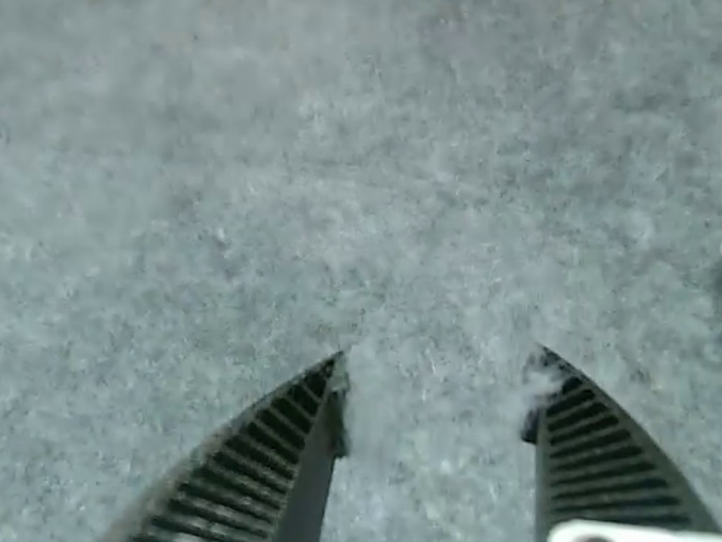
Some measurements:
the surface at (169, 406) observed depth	240 millimeters.
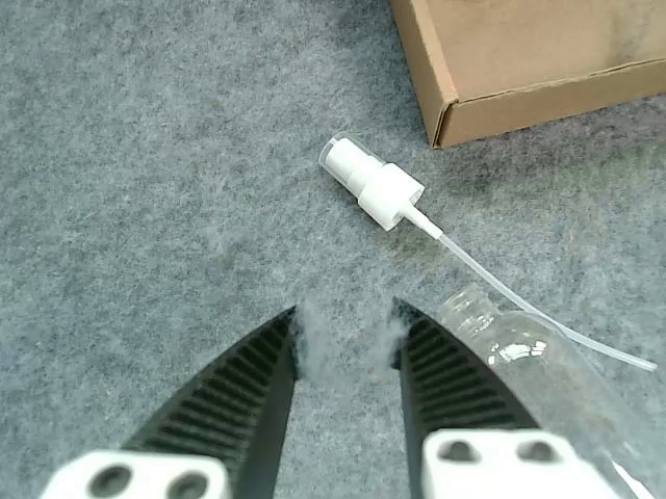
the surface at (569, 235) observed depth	189 millimeters.
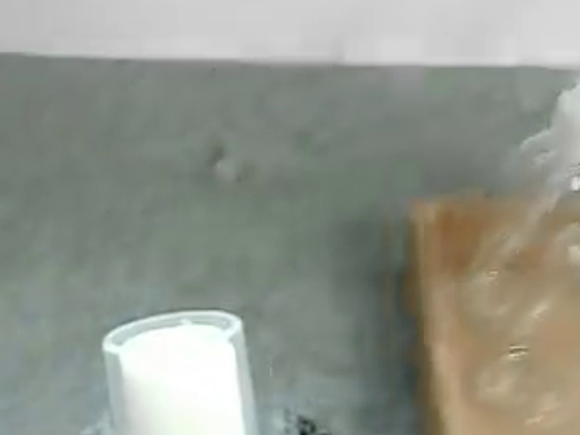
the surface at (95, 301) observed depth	387 millimeters.
